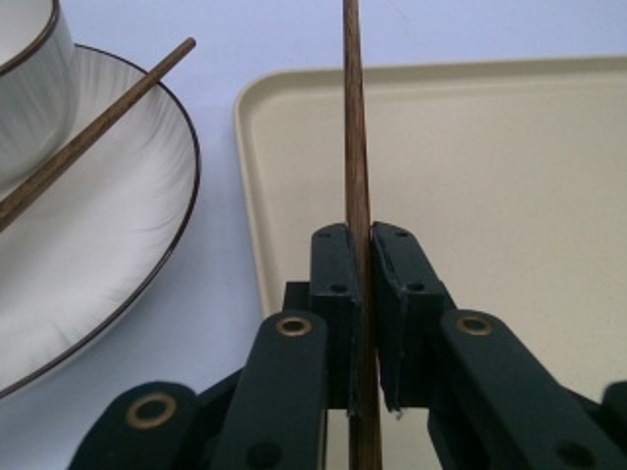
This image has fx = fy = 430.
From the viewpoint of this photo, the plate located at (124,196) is 17.8 centimetres away.
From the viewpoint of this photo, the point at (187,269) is 16.8 centimetres away.
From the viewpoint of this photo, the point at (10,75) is 12.0 centimetres away.
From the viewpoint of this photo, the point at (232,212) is 18.7 centimetres away.
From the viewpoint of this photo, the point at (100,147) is 19.1 centimetres away.
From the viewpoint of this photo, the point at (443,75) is 25.1 centimetres away.
